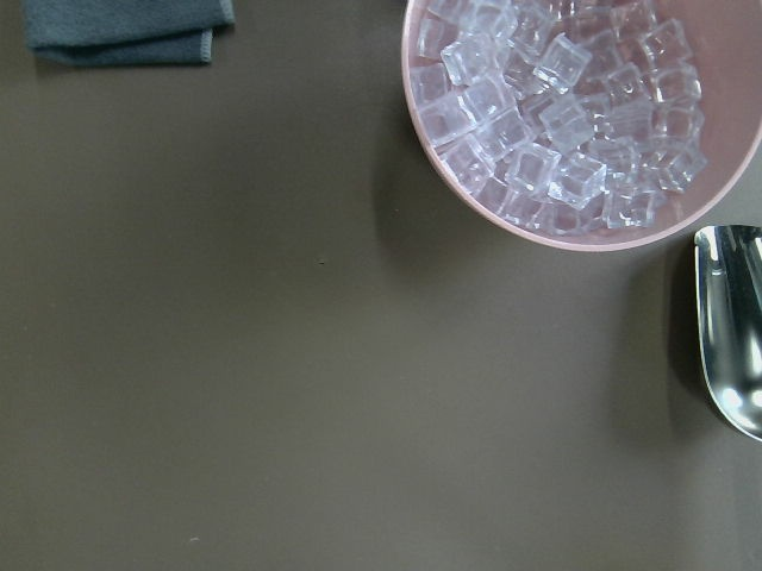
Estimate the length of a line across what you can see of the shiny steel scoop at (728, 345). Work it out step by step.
Physical span ≈ 13.3 cm
Edge pixels: (728, 226), (728, 420)
Span in the image = 420 − 226 = 194 px
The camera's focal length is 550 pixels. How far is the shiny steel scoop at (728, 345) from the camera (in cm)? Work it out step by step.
Distance from the camera = focal length × physical span / span in the image = 550 × 13.3 / 194 = 37.7 cm
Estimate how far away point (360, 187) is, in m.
0.373
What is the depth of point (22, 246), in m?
0.360
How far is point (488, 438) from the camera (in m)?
0.383
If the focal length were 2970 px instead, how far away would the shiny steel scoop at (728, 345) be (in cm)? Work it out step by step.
Distance from the camera = focal length × physical span / span in the image = 2970 × 13.3 / 194 = 203.6 cm
